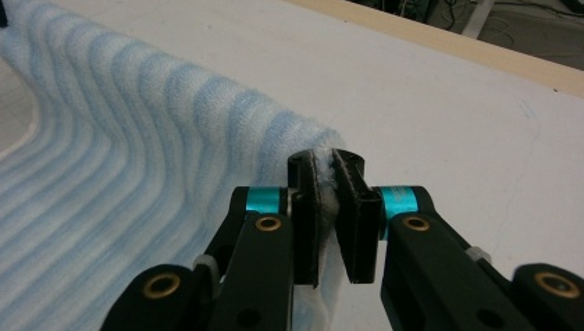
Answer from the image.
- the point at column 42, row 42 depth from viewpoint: 17.5 centimeters
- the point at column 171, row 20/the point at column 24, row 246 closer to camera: the point at column 24, row 246
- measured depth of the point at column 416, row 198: 8.2 centimeters
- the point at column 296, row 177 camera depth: 9.3 centimeters
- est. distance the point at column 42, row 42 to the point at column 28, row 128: 10.8 centimeters
